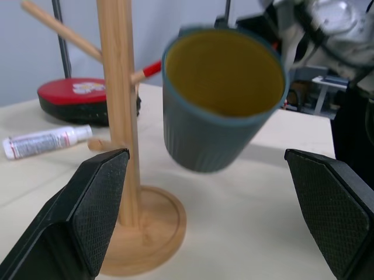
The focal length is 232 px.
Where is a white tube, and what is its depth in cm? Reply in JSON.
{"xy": [44, 142], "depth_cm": 39.3}
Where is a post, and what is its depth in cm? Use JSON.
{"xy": [116, 100], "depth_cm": 19.3}
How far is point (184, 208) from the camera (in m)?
0.286
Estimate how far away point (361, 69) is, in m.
0.258
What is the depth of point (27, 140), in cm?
38.1
